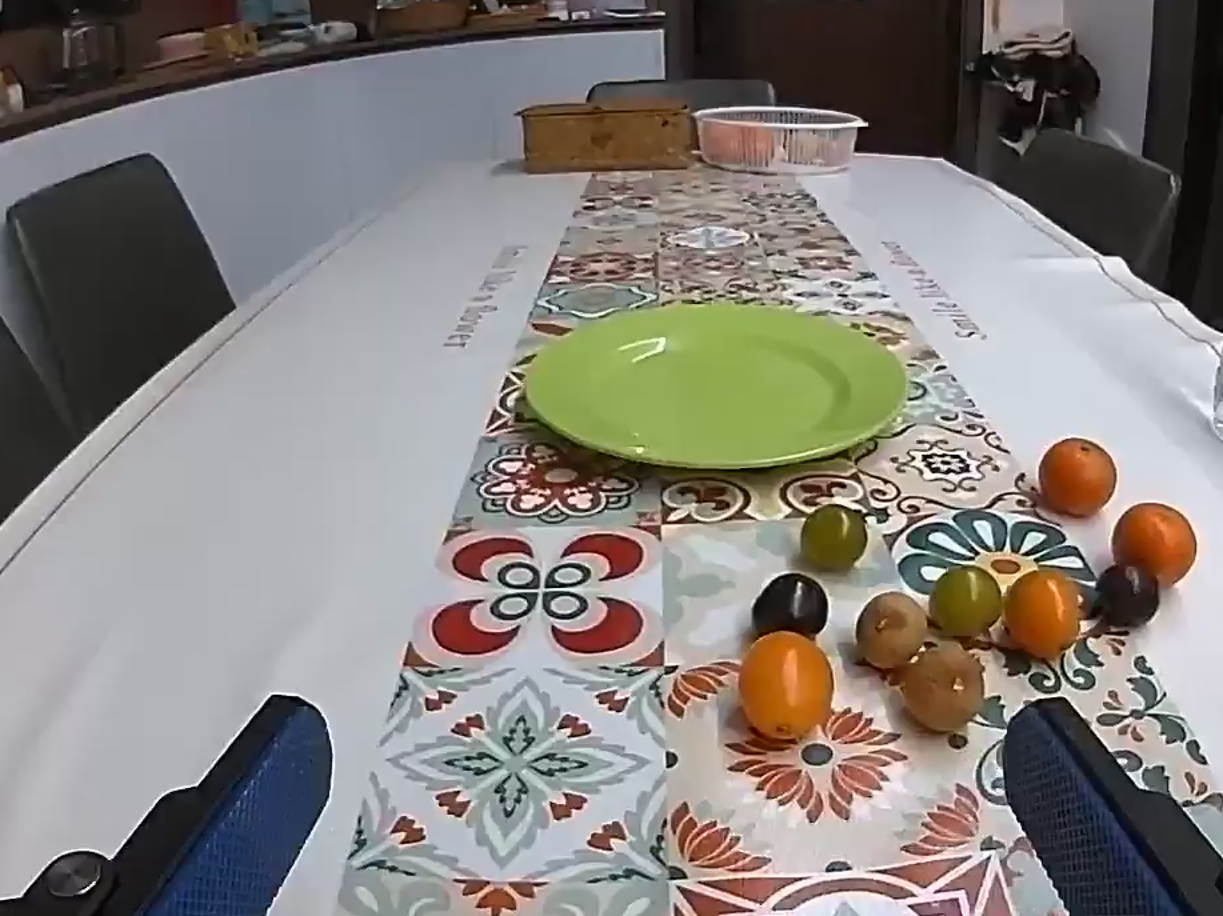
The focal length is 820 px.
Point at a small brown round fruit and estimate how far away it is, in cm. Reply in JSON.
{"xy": [894, 626], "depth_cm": 27.5}
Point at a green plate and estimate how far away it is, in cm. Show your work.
Pixel: (672, 386)
Endpoints: (524, 387), (906, 387)
Span in pixels = 906 - 524 = 382 px
True span ≈ 21.3 cm
Depth = focal length · true span / span in pixels = 820 · 21.3 / 382 = 45.7 cm
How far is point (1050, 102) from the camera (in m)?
1.938
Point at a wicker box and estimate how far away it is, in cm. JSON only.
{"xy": [560, 139], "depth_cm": 114.2}
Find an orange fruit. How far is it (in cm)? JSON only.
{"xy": [1154, 535], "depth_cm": 30.1}
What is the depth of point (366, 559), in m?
0.350
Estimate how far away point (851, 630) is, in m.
0.303
